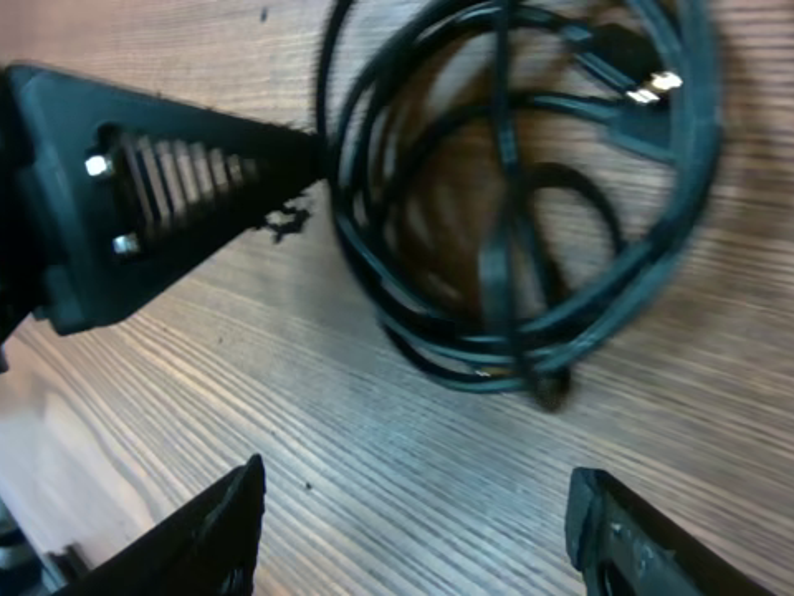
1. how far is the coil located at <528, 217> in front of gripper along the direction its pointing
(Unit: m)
roughly 0.091 m
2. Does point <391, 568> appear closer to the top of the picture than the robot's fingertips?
no
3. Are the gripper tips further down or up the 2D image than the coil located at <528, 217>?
down
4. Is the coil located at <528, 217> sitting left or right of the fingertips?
right
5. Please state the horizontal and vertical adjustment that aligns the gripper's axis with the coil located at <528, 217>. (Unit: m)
0.032 m to the right; 0.024 m up
